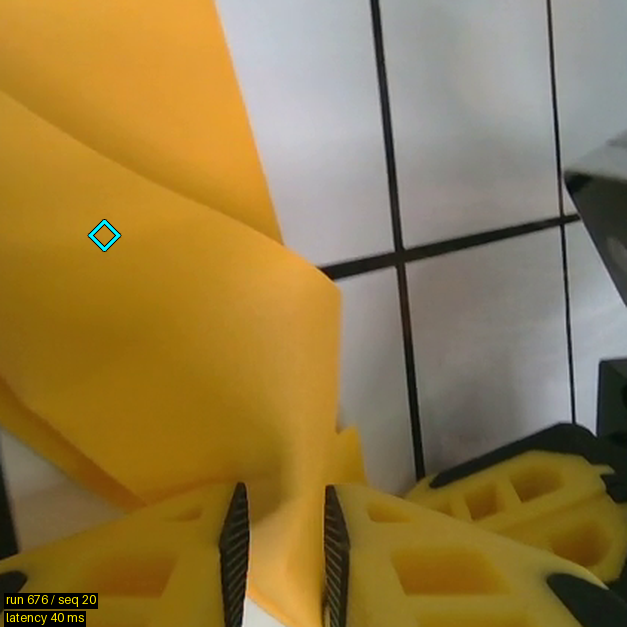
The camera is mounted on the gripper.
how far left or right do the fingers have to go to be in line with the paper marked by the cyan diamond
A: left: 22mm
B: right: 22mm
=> A
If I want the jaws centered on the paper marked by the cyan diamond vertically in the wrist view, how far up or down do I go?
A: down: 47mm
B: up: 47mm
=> B
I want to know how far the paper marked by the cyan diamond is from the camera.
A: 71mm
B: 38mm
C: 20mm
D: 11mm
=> A
